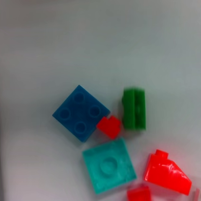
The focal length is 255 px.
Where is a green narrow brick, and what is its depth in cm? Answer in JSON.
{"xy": [134, 109], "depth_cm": 18.2}
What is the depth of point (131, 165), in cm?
18.2
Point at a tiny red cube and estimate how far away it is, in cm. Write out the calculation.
Position in the image: (110, 126)
Endpoints: (101, 119), (119, 132)
Size in the image = √((119 - 101)² + (132 - 119)²) = 22 px
Real size ≈ 1.6 cm
Distance from the camera = focal length × real size / size in the image = 255 × 1.6 / 22 = 18.5 cm
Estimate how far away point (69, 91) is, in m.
0.200
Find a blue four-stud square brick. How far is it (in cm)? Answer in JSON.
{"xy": [80, 112], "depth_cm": 18.7}
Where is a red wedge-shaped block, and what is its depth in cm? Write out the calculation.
Position in the image: (167, 174)
Endpoints: (147, 163), (189, 178)
Size in the image = √((189 - 147)² + (178 - 163)²) = 45 px
Real size ≈ 3.0 cm
Distance from the camera = focal length × real size / size in the image = 255 × 3.0 / 45 = 17.0 cm
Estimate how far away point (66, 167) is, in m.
0.192
